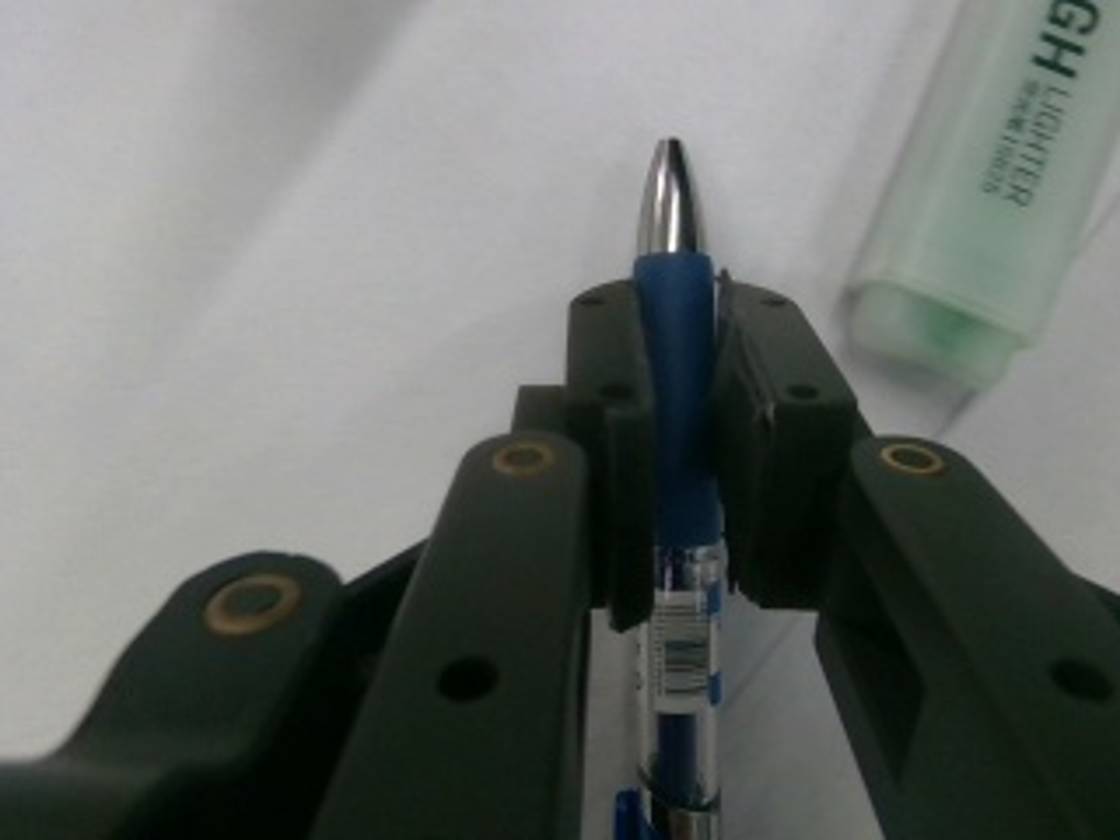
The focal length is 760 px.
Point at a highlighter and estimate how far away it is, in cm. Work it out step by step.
Pixel: (992, 194)
Edges: (912, 134), (1091, 204)
Size in the image = √((1091 - 912)² + (204 - 134)²) = 192 px
Actual size ≈ 2.4 cm
Distance from the camera = focal length × actual size / size in the image = 760 × 2.4 / 192 = 9.5 cm
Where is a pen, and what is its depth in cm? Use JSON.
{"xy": [670, 271], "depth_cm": 9.6}
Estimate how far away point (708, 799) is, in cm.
9.7
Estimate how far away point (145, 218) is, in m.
0.111
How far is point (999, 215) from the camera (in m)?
0.095
